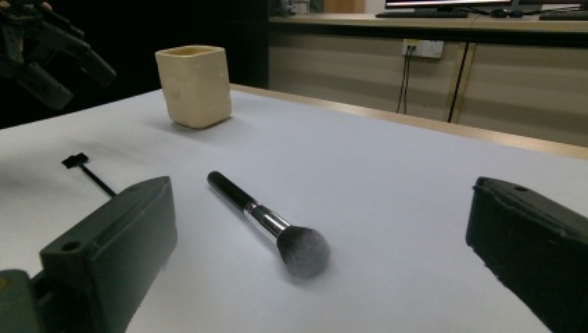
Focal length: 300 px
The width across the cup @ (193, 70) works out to 3.7 inches.
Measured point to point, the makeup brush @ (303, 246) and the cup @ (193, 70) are 12.3 inches apart.
